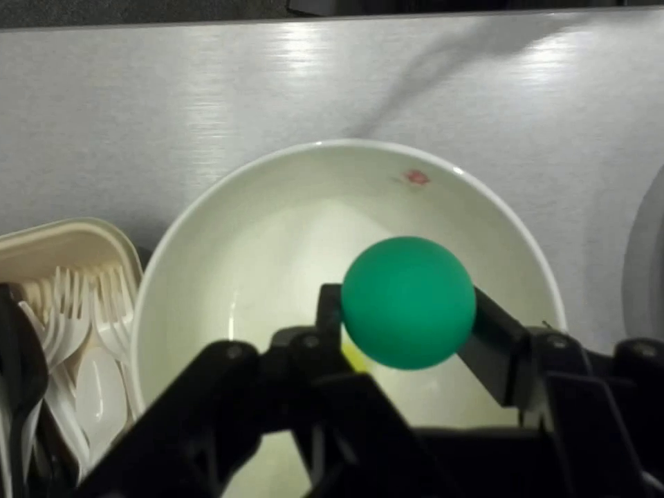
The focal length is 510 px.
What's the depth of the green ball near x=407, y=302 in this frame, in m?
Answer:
0.144 m
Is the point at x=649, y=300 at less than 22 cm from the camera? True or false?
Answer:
false
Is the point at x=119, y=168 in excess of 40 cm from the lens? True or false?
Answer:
false
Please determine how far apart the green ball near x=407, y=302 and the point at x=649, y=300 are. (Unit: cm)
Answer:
19.7 cm
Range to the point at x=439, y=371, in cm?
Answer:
26.2 cm
